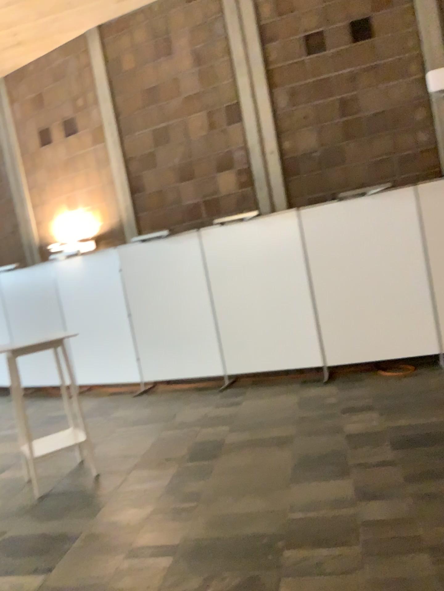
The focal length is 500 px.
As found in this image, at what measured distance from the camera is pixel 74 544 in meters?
3.02

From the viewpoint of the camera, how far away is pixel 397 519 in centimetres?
268

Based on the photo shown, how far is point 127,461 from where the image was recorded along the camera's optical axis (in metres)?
4.14

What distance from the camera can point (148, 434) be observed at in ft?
15.6

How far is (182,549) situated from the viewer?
278cm

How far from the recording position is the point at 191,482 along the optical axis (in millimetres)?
3574

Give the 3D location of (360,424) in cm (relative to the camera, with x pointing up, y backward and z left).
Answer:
(-111, -406, -114)

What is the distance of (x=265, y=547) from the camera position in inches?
105

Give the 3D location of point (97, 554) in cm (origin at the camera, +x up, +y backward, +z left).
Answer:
(-153, -288, 72)

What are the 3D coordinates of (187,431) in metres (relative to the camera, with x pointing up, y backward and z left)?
(-1.33, -4.64, 0.31)

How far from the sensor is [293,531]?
275 centimetres

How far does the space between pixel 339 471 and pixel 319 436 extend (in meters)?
0.66

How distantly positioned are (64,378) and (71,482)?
83 centimetres

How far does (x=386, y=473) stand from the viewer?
3184 millimetres
